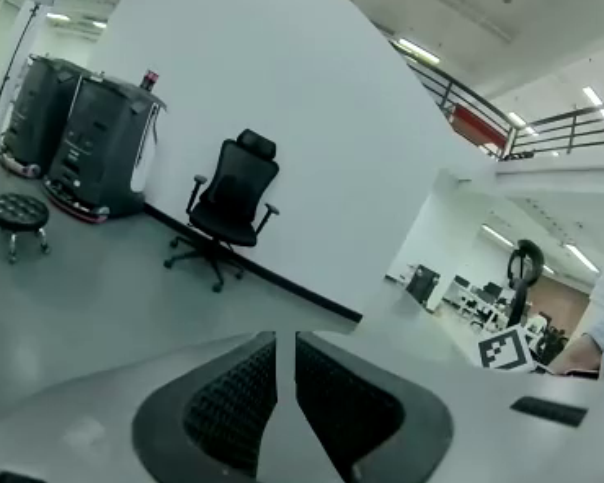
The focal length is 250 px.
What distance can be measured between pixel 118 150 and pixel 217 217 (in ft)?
3.004

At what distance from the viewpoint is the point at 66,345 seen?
698 mm

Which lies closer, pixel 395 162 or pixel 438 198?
pixel 395 162

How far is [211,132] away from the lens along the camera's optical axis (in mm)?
1962

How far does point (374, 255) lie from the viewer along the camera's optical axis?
7.513 feet

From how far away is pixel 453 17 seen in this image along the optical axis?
3.875 meters

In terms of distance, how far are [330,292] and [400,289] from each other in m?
3.465

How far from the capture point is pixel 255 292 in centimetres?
199.2

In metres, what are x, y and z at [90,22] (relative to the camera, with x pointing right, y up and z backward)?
(-4.752, 4.901, -3.102)

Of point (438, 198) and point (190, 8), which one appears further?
point (438, 198)

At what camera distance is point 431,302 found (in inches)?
218.62

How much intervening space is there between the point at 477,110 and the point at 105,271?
5470 millimetres

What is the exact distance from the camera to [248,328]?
1.520 m

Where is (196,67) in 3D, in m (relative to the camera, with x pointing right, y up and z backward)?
(-0.945, 1.578, -1.795)

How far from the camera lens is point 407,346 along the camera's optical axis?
2.485 m

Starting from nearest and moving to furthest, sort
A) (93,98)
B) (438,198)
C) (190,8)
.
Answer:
(93,98), (190,8), (438,198)

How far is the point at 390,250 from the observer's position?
2283mm

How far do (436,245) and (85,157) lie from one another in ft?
19.918

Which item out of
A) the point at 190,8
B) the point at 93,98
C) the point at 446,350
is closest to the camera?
the point at 93,98

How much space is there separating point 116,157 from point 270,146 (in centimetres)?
123.5

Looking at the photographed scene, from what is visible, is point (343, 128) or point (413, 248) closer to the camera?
point (343, 128)

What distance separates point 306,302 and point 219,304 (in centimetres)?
93.6

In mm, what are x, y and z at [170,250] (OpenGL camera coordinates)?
(-1063, -90, -1848)
